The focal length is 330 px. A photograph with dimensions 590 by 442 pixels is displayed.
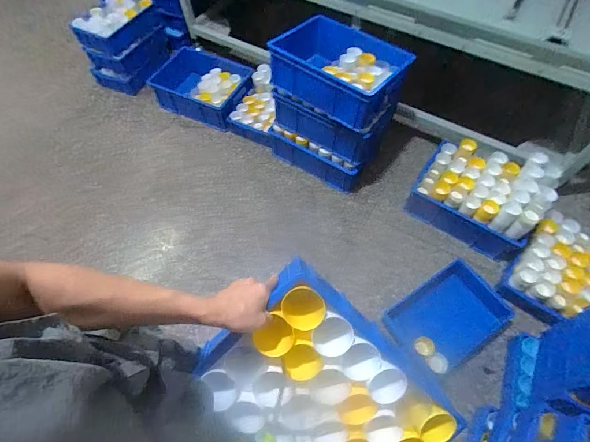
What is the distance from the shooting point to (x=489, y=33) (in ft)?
4.877

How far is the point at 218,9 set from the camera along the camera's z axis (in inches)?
83.28

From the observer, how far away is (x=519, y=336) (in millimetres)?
1227

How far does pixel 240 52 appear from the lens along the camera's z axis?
1983mm

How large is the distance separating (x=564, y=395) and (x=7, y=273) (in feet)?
4.093

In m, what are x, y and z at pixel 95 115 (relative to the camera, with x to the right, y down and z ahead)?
(-1.146, -0.608, 1.902)

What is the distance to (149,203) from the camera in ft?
5.007

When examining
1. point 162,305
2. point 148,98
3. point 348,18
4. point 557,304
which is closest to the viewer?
point 162,305

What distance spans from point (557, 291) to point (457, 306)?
1.202 ft

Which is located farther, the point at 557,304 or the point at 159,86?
the point at 159,86

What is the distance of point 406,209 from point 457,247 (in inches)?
11.06

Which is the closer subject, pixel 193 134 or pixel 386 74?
pixel 386 74

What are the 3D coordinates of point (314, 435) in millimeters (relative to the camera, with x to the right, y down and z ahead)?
(32, 353, 546)

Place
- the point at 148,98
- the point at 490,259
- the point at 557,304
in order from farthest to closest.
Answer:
the point at 148,98, the point at 490,259, the point at 557,304

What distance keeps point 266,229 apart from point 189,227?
334 mm

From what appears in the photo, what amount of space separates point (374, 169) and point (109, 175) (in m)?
1.420

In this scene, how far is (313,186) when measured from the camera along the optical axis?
61.75 inches

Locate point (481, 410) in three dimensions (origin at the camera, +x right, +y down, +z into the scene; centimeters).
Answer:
(61.3, 62.6, 109.5)

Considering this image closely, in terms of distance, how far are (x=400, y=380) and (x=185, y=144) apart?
151.2 cm

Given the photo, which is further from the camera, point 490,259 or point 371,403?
point 490,259

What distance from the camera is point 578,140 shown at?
1.589m

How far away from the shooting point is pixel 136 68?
1.895 meters

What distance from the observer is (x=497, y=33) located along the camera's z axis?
1473 mm
